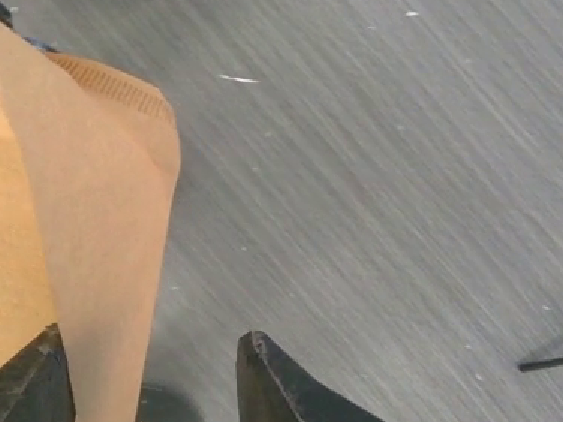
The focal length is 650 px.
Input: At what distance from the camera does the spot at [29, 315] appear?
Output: Approximately 0.153 m.
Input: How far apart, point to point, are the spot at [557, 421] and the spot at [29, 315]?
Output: Approximately 0.412 m.
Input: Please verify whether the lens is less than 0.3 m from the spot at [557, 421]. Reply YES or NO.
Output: NO.
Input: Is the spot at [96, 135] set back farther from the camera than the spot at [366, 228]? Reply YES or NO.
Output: NO.
